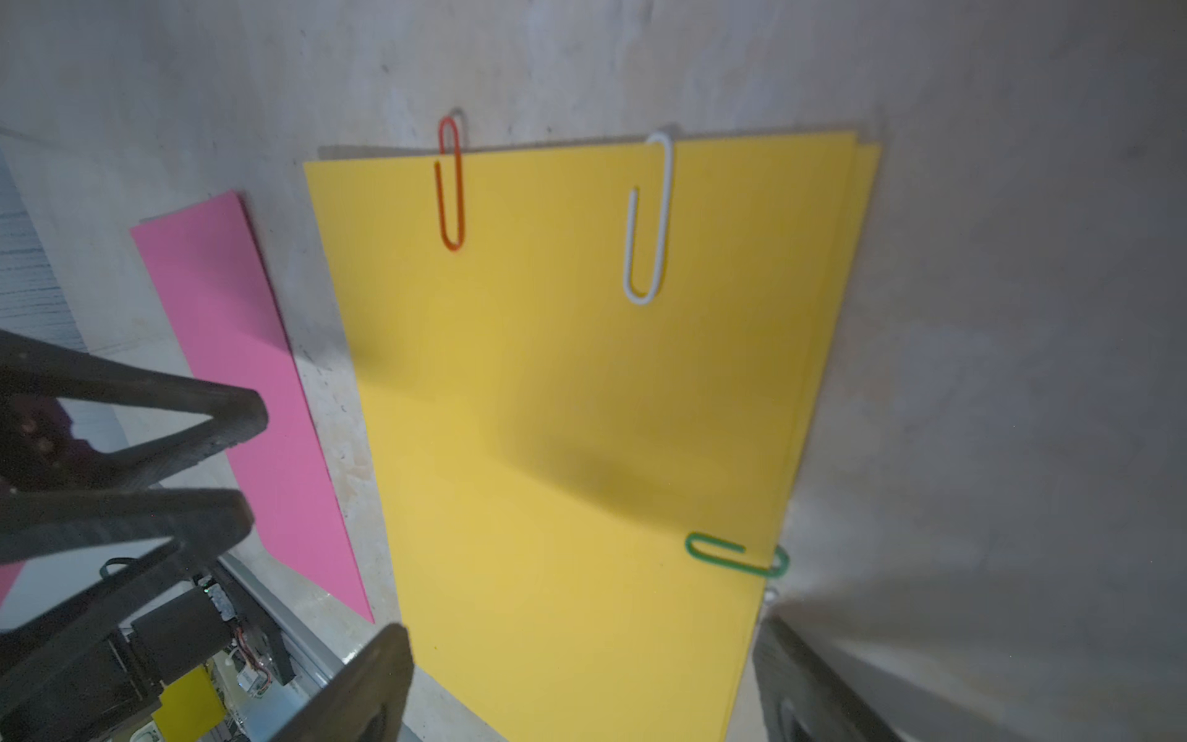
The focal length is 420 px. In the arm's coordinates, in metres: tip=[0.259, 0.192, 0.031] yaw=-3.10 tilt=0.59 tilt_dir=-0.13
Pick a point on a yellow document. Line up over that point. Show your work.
Yellow document: pixel (578, 418)
Going straight down, the gripper lands at: (628, 579)
Offset right in the image ≈ -0.014 m
Offset up in the image ≈ 0.039 m
Image right, in the arm's axes = (cos(yaw), sin(yaw)) = (cos(-3.10), sin(-3.10)) = (-0.999, -0.042)
Image up, in the arm's axes = (-sin(yaw), cos(yaw)) = (0.042, -0.999)
Move = offset right · image right + offset up · image up = -0.014 · (-0.999, -0.042) + 0.039 · (0.042, -0.999) = (0.016, -0.038) m
Goal = tip + move = (0.259, 0.192) + (0.016, -0.038) = (0.275, 0.154) m
Length of the move = √(0.016² + (-0.038)²) = 0.041 m
Lined up to begin with (within 0.02 m)? 0.041 ≥ 0.02, so no
